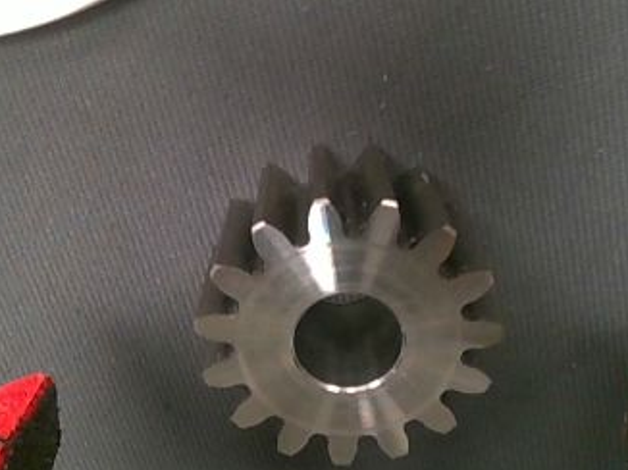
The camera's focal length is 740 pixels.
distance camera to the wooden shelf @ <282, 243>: can't see any wooden shelf
pixel of the smaller gear: <347, 328>
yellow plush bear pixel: no yellow plush bear visible
